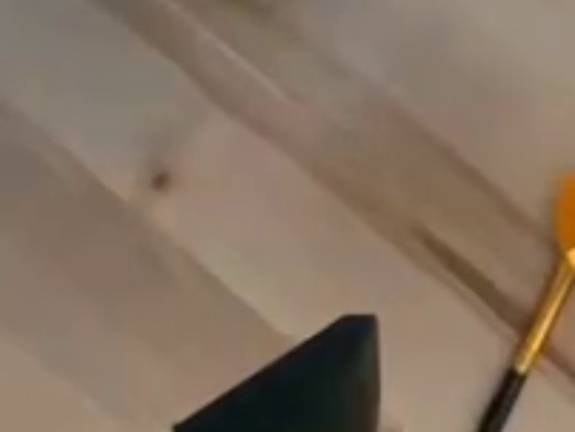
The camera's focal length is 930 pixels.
(1) how far away is the brush seen at (502, 421) from the camera in this shot
Solution: Roughly 21.4 cm.
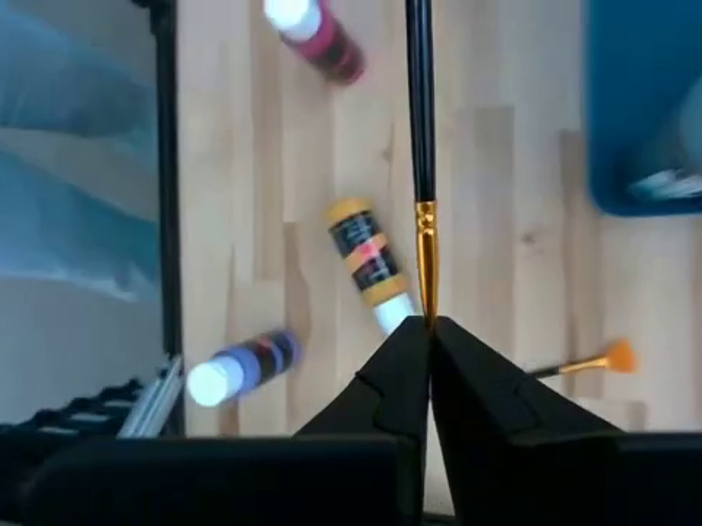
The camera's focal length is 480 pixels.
(2) how far away is the orange-tipped brush seen at (588, 358) from the camera in this shot
Solution: Roughly 31.1 cm.
